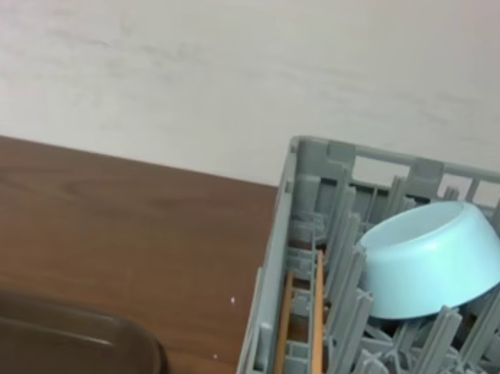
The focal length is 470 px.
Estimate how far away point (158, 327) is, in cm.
35.5
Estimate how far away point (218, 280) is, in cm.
42.1
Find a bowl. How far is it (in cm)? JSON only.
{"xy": [440, 259], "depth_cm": 31.1}
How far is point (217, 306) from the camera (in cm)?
38.8
